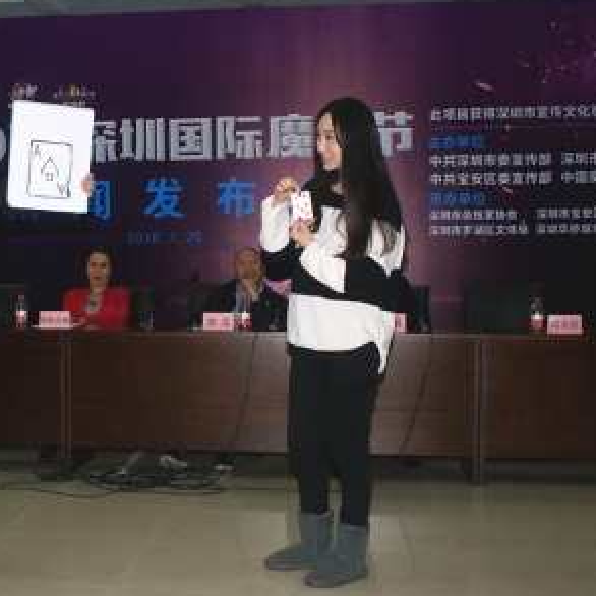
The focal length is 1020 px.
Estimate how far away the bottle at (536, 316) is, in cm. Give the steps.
Endpoints: (537, 294), (537, 334)
Physical size ≈ 20.5 cm
Size in pixels = 334 - 294 = 40 px
Depth = focal length · physical size / size in pixels = 1020 · 20.5 / 40 = 522.8 cm
